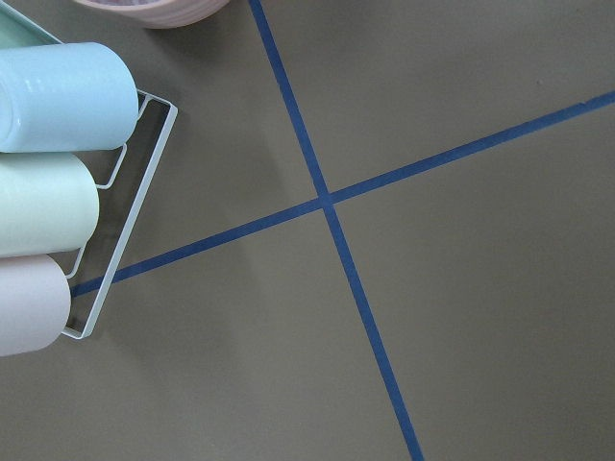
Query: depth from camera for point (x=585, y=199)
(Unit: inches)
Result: Point (x=585, y=199) lies at roughly 14.9 inches from the camera.
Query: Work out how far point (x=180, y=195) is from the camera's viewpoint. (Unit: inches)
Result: The range from the camera to point (x=180, y=195) is 16.0 inches.
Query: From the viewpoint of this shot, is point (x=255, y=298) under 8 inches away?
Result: no
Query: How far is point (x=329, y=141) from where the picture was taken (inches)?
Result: In this image, the depth of point (x=329, y=141) is roughly 15.6 inches.
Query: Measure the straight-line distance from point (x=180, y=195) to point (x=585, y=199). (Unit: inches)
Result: Measured in 3D, the distance from point (x=180, y=195) to point (x=585, y=199) is 13.9 inches.
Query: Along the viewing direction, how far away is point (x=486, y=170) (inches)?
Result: The z-distance from the camera to point (x=486, y=170) is 15.2 inches.
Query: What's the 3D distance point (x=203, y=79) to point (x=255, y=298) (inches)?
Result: Straight-line distance, point (x=203, y=79) to point (x=255, y=298): 8.1 inches.
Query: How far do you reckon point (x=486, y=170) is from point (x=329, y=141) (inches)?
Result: The segment joining point (x=486, y=170) and point (x=329, y=141) has a length of 5.4 inches.
